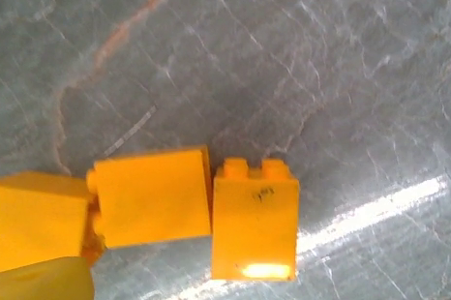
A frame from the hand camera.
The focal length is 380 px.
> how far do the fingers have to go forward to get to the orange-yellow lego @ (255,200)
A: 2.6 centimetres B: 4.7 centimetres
B: 4.7 centimetres
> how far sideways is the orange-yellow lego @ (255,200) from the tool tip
Left 0.6 centimetres.
